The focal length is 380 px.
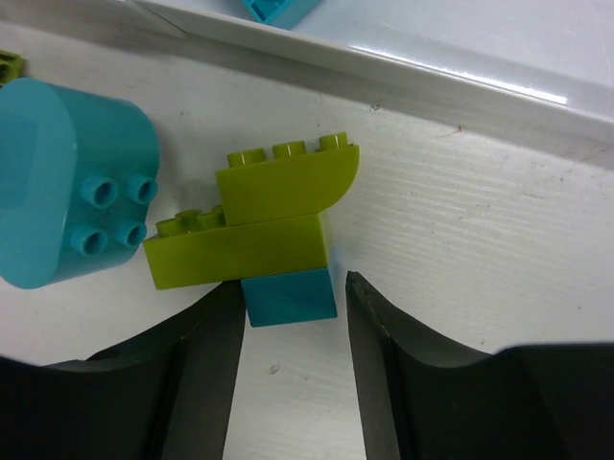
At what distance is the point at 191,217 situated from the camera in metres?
0.138

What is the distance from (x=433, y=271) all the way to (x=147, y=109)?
13.4 cm

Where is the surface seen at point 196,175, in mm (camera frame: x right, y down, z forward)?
(-46, -23, 156)

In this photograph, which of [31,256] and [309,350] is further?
[309,350]

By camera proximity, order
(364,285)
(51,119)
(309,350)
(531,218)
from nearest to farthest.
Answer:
(51,119) < (364,285) < (531,218) < (309,350)

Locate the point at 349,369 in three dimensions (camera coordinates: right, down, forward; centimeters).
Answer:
(1.9, 6.2, 17.2)

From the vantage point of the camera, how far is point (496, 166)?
0.144 m

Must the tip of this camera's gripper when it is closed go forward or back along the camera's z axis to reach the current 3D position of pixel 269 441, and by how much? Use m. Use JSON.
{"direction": "forward", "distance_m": 0.038}

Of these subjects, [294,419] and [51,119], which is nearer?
[51,119]

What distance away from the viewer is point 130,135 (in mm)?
119

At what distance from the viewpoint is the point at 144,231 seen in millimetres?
130

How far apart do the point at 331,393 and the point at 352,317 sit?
0.067 metres

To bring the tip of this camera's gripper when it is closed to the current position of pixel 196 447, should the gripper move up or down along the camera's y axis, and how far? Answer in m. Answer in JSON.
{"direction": "down", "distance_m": 0.030}

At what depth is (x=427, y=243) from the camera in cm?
15.4

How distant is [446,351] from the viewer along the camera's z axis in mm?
72

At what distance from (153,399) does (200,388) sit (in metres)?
0.027

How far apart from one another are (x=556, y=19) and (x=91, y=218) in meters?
0.166

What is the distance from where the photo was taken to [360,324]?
10.9cm

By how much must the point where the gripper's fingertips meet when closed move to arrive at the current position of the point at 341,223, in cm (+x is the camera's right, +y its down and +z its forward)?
(1.8, -2.3, 0.6)

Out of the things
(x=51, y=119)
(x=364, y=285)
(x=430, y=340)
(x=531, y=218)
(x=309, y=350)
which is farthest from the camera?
(x=309, y=350)

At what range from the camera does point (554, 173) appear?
143 mm

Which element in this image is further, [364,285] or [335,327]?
[335,327]

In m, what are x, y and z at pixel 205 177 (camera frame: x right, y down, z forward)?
(-0.042, -0.023, 0.156)

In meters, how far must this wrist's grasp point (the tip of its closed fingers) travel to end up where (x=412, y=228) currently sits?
0.052

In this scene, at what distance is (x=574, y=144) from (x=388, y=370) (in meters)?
0.123

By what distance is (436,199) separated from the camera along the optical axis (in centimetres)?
15.0

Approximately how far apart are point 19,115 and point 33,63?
0.065m
